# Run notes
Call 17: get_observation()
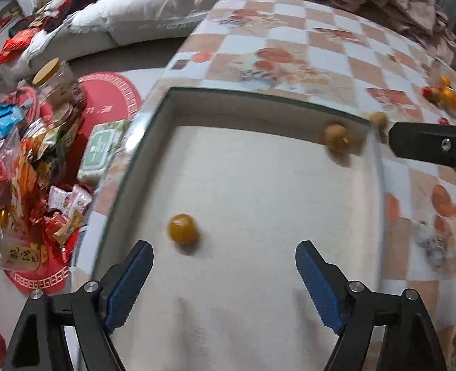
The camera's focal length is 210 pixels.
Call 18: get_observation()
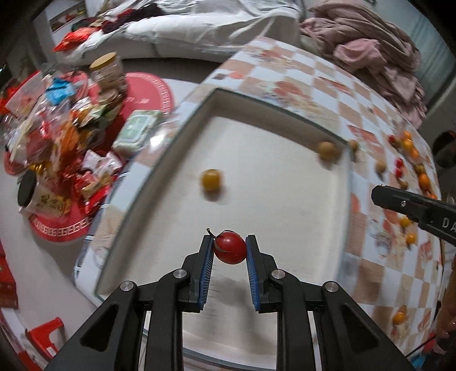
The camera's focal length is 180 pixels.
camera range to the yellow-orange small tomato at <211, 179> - 0.176 m
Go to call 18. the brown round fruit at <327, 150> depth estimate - 0.210 m
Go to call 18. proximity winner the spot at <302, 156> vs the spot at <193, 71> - the spot at <302, 156>
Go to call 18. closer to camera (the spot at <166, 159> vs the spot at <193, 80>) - the spot at <166, 159>
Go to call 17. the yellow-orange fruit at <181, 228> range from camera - 0.152 m
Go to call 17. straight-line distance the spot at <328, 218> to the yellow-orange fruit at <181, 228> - 0.121 m
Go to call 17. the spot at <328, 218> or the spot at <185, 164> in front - the spot at <328, 218>
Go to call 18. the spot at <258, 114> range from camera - 0.233 m
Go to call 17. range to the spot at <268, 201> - 0.177 m
